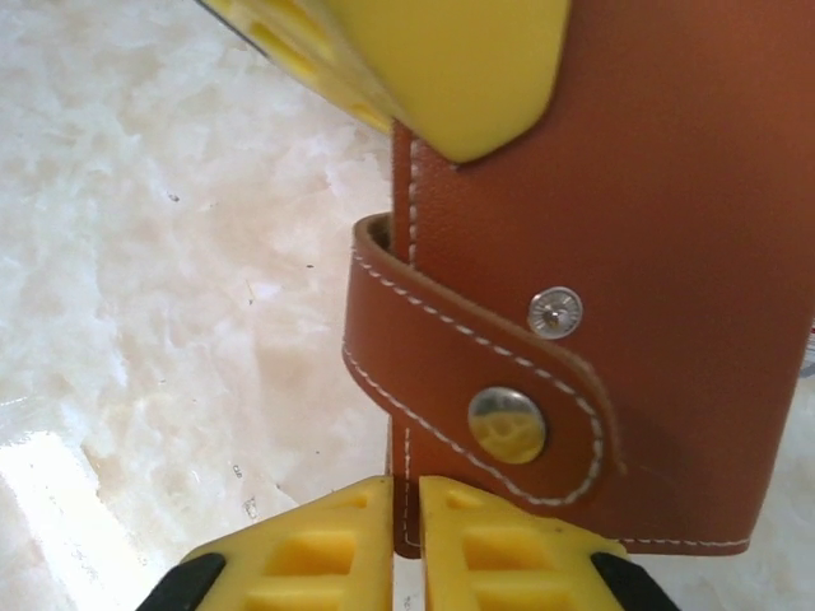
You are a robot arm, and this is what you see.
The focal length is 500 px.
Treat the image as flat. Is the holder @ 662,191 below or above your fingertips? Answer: above
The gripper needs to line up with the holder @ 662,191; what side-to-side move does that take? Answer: right by 1.4 in
